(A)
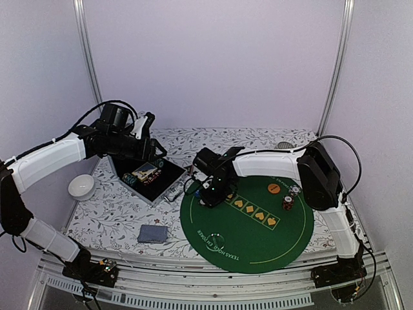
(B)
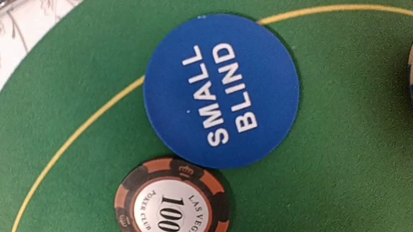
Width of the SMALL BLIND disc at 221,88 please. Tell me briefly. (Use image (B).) The SMALL BLIND disc at 221,88 is approximately 2.0 in in width.
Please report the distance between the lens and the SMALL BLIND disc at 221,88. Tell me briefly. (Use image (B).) The distance between the lens and the SMALL BLIND disc at 221,88 is 3.1 in.
